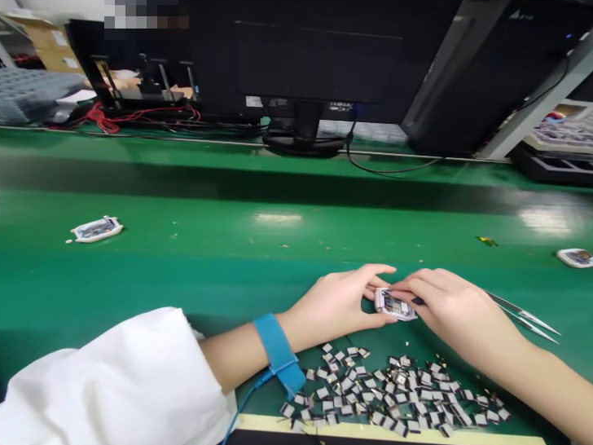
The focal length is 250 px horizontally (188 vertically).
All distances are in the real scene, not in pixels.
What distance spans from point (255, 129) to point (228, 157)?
0.11 meters

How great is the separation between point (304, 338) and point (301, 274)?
9.7cm

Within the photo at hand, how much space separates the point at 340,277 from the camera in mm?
242

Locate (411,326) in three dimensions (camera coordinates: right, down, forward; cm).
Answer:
(11.9, 14.1, 26.8)

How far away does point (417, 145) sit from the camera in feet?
1.99

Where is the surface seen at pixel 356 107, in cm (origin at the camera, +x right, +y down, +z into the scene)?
(13.2, -33.5, 54.0)

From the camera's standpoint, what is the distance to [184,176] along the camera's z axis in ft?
2.23

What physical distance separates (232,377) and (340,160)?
55.4cm

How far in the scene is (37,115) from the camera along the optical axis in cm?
52.2

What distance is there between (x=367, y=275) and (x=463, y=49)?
598mm

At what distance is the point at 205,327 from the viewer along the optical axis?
26.0 cm

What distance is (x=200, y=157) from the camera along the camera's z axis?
61.8 centimetres

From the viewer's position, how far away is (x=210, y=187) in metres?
0.70

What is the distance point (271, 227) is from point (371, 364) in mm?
248

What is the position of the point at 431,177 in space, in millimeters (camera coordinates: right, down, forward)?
(298, -134, 551)

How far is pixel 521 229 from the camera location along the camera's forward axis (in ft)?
1.51

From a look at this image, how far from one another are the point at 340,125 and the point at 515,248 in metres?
0.50

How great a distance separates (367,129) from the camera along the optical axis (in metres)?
0.65
